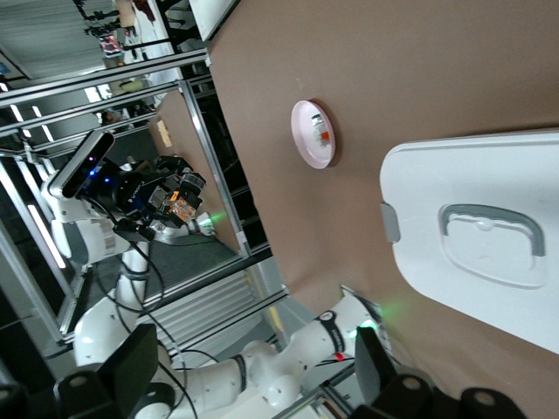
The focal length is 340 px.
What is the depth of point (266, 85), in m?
1.04
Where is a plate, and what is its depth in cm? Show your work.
Position in the image: (311, 127)
Edge pixels: (302, 100), (324, 168)
Apparent size = √((324 − 302)² + (168 − 100)²) = 71 px
Physical size ≈ 18.3 cm
Depth = focal length × physical size / apparent size = 340 × 18.3 / 71 = 87.6 cm
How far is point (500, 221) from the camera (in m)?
0.36
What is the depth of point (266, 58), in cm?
97.2
